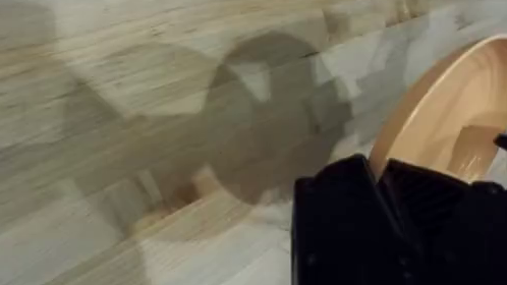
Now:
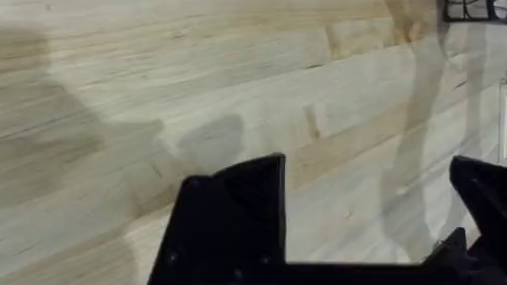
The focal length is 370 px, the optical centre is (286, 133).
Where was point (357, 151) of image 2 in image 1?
[361, 141]
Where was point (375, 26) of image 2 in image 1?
[377, 4]
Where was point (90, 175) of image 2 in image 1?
[65, 201]
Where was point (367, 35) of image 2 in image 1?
[368, 14]
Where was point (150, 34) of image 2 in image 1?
[121, 34]
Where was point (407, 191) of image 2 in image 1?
hidden
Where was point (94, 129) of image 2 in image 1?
[65, 150]
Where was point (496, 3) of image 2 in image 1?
out of view
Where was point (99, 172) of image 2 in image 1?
[75, 196]
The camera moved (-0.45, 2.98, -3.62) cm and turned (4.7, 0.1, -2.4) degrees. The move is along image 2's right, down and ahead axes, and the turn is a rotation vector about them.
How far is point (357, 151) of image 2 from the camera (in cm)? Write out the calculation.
Match in image 1: (361, 141)
Lens distortion: small
Corrected for the turn = (361, 141) rotated by (-4.7, -0.1, 2.4) degrees = (360, 175)
Parallax in y = 175 - 151 = 24 px
Pixels from centre = 175 - 133 = 42 px
Depth = (focal length × move down - pixels from centre × move ahead) / parallax = (370 × 2.98 - 42 × (-3.62)) / 24 = (1102.6 - (-152.04)) / 24 = 1254.64 / 24 = 52.3 cm
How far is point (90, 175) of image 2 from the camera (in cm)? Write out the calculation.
Match in image 1: (65, 201)
Lens distortion: small
Corrected for the turn = (65, 201) rotated by (-4.7, -0.1, 2.4) degrees = (57, 223)
Parallax in y = 223 - 175 = 48 px
Pixels from centre = 223 - 133 = 90 px
Depth = (focal length × move down - pixels from centre × move ahead) / parallax = (370 × 2.98 - 90 × (-3.62)) / 48 = (1102.6 - (-325.8)) / 48 = 1428.4 / 48 = 29.8 cm
